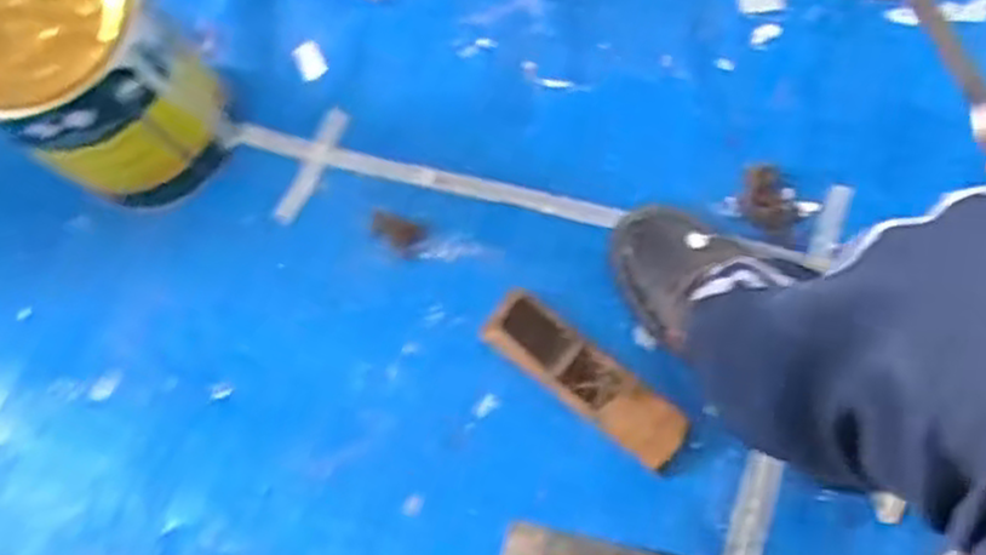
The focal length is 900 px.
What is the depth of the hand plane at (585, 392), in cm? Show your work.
Edge pixels: (496, 308), (680, 452)
Real size ≈ 19.3 cm
Size in pixels = sqrt((680 - 496)^2 + (452 - 308)^2) = 234 px
Depth = focal length * real size / size in pixels = 900 * 19.3 / 234 = 74.2 cm
